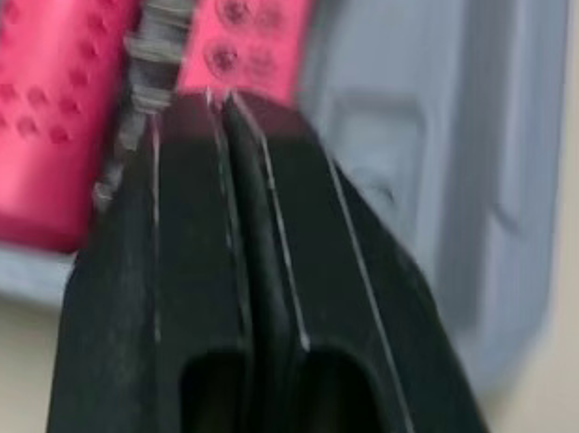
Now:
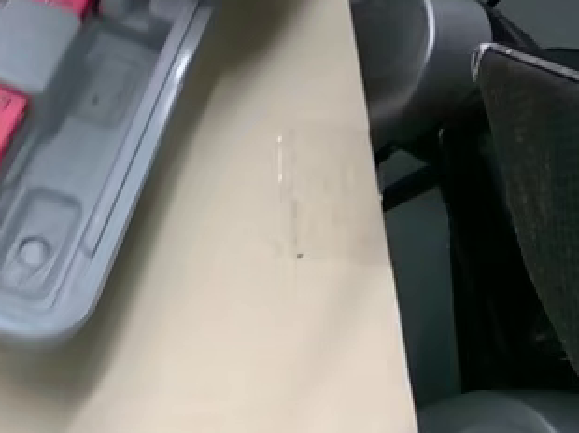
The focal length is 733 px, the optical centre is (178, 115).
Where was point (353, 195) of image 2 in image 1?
out of view
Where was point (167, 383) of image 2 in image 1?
out of view
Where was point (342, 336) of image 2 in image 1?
out of view
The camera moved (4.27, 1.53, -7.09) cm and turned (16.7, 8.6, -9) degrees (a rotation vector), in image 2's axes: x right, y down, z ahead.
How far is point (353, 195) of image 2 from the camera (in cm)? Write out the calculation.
Same point in image 1: out of view, so can't triangulate
Depth by eye ~ 20.6 cm
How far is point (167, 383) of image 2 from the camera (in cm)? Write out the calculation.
Same point in image 1: out of view, so can't triangulate
Depth by eye ~ 16.4 cm
